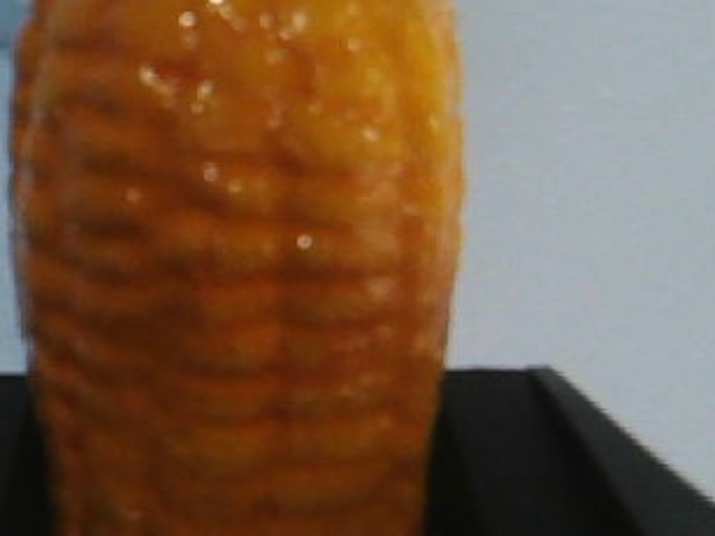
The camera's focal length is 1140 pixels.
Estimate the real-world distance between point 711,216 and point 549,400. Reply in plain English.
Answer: Around 6.5 inches, point to point.
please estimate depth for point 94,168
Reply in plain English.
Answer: Point 94,168 sits about 3.5 inches away.
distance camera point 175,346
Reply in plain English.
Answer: I'd say 3.6 inches.
